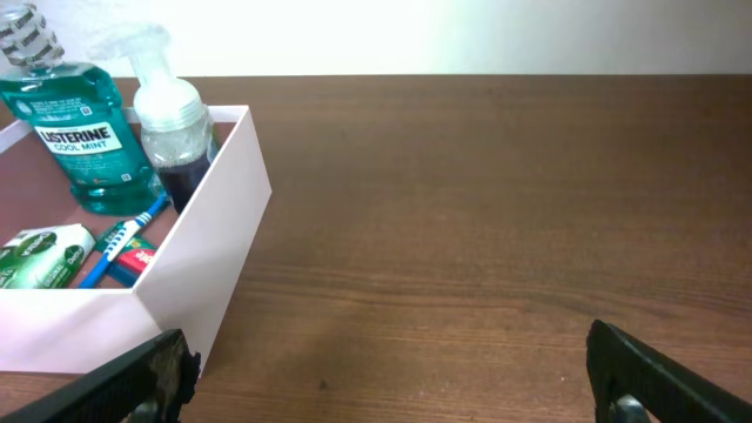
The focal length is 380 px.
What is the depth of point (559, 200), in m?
0.36
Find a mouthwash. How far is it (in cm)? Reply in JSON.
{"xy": [61, 95], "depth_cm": 27.7}
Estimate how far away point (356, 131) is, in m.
0.47
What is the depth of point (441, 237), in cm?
32.7
